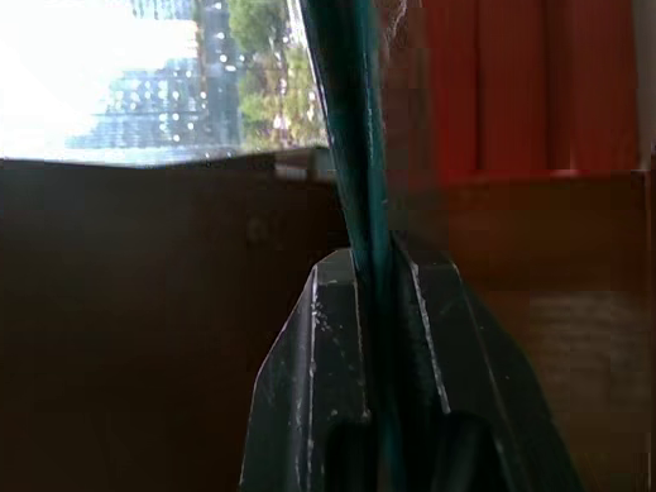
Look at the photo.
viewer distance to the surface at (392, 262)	3.2in.
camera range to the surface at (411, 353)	2.7in.
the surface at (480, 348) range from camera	2.6in.
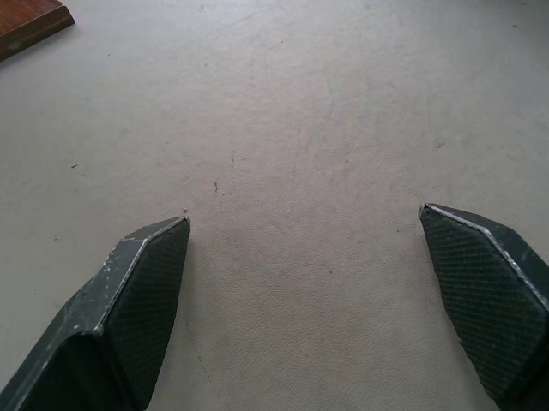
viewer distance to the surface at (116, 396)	2.4in.
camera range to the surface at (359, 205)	4.4in.
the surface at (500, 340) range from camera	2.6in.
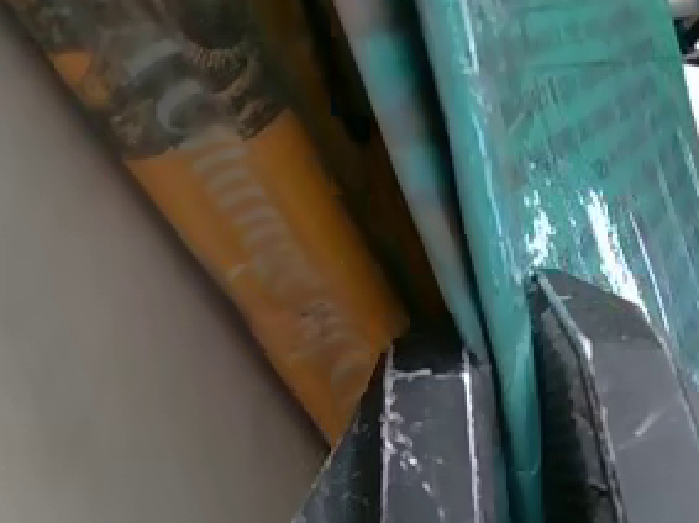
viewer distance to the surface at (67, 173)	5.2in.
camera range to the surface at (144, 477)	5.4in.
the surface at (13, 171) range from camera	5.0in.
